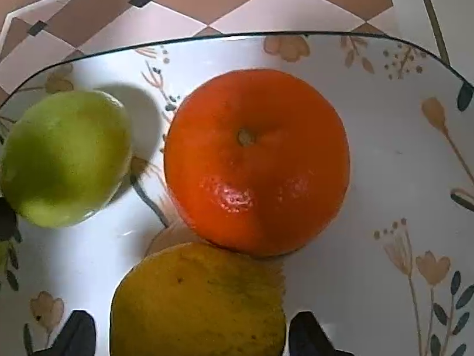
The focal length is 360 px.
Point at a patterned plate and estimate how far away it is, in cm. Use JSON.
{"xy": [415, 281], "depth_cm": 12.2}
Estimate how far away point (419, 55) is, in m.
0.112
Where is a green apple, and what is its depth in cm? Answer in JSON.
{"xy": [68, 152], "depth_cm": 12.5}
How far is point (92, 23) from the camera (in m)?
0.195
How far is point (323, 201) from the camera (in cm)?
10.3
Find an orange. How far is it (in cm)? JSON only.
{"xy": [256, 149], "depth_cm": 9.8}
